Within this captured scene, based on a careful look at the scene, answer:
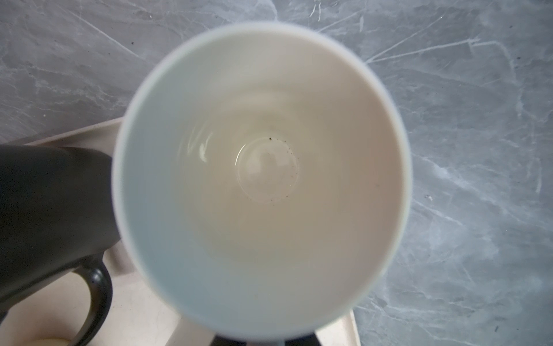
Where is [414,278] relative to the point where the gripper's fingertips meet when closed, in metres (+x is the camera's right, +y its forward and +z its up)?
(0.120, 0.067, -0.035)

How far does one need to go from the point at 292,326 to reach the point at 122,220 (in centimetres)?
5.5

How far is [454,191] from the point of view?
0.522 ft

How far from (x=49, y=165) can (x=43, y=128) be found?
8.7 cm

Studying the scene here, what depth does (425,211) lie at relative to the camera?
16.0cm

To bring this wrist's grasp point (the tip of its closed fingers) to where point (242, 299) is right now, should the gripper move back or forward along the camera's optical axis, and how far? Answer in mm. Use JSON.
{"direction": "back", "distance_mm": 31}

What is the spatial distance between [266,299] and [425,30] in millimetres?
211

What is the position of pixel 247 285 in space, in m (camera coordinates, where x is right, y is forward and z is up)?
(-0.009, 0.072, -0.040)

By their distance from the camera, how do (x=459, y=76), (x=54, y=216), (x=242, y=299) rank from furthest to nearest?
(x=459, y=76) → (x=54, y=216) → (x=242, y=299)

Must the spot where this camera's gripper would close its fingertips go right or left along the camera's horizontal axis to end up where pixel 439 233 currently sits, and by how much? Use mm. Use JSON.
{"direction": "right", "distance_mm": 140}

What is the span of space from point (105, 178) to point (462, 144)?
0.906 feet

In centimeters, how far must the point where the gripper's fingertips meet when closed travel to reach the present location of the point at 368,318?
12.7

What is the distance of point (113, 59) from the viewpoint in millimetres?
157

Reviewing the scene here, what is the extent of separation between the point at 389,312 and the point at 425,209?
0.086 meters

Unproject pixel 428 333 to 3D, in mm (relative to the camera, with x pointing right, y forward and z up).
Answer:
(134, 164, -130)

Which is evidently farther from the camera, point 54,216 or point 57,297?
point 57,297

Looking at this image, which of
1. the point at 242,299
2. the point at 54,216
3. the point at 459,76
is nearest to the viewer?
the point at 242,299

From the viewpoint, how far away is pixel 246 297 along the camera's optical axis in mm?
66

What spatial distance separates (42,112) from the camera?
0.523 feet

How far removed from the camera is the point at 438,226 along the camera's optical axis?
6.32 inches

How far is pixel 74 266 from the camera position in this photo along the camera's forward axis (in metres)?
0.127

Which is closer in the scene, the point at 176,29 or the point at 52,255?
the point at 52,255

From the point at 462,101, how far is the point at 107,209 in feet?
0.918

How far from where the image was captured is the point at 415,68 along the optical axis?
6.13 inches

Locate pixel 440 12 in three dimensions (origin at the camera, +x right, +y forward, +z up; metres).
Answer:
(0.135, 0.154, 0.116)

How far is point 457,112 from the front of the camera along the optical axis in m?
0.157

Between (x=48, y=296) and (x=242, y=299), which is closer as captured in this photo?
(x=242, y=299)
